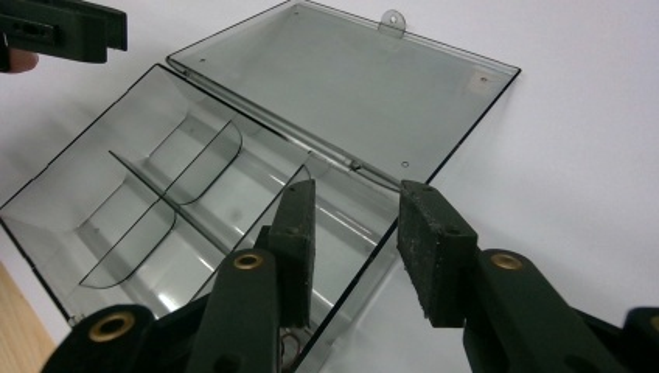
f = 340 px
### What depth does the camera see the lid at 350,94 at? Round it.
approximately 22 centimetres

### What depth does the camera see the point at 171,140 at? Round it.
approximately 24 centimetres

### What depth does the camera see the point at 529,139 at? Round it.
approximately 18 centimetres

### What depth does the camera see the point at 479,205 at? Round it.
approximately 17 centimetres

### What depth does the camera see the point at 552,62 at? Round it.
approximately 20 centimetres

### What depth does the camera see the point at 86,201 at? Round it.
approximately 22 centimetres

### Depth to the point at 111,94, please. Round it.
approximately 28 centimetres

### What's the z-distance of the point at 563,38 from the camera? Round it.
approximately 21 centimetres

